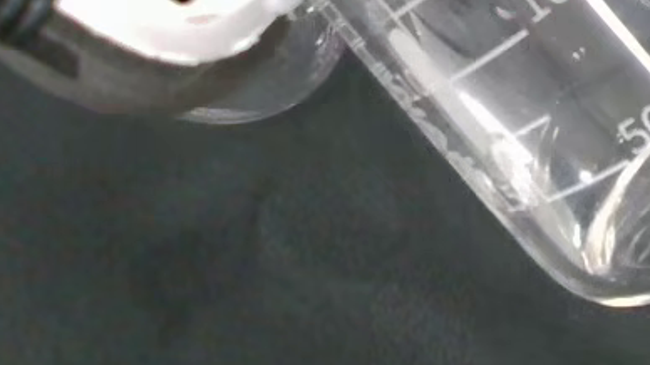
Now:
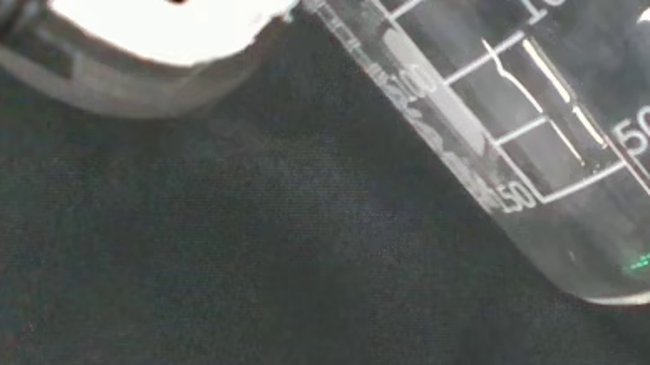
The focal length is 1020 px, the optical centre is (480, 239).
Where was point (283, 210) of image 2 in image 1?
[373, 348]
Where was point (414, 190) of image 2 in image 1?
[521, 312]
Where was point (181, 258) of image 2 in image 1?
out of view
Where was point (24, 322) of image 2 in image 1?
out of view
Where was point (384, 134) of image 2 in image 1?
[478, 254]
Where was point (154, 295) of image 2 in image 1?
out of view
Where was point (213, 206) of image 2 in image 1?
[294, 352]
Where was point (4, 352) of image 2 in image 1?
out of view
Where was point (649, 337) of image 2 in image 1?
out of view
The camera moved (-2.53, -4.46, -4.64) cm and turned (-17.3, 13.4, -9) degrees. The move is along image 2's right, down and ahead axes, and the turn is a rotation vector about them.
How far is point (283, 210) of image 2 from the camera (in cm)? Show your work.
Same point in image 1: (373, 348)
Lens distortion: small
Without the rotation = (373, 348) rotated by (17.3, -13.4, 9) degrees = (124, -5)
Shift in y = -5 - 210 = -215 px
Pixels from centre = -5 - 239 = -244 px
Depth = (focal length × move down - pixels from centre × move ahead) / shift = (1020 × (-4.46) - (-244) × (-4.64)) / (-215) = (-4549.2 - 1132.16) / (-215) = -5681.36 / (-215) = 26.4 cm
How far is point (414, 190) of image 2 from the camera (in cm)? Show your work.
Same point in image 1: (521, 312)
Lens distortion: small
Without the rotation = (521, 312) rotated by (17.3, -13.4, 9) degrees = (290, -16)
Shift in y = -16 - 190 = -206 px
Pixels from centre = -16 - 239 = -255 px
Depth = (focal length × move down - pixels from centre × move ahead) / shift = (1020 × (-4.46) - (-255) × (-4.64)) / (-206) = (-4549.2 - 1183.2) / (-206) = -5732.4 / (-206) = 27.8 cm
